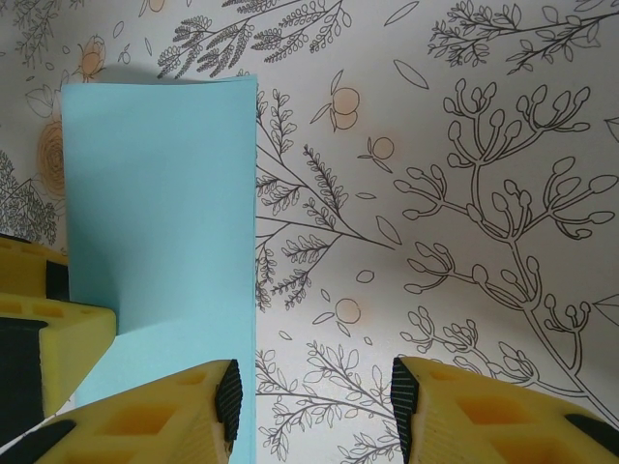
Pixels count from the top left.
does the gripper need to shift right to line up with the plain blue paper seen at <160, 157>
No.
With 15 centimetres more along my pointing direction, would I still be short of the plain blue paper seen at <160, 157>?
No.
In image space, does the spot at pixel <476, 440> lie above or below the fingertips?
Below.
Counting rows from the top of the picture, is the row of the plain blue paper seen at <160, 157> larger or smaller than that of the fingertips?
Smaller.
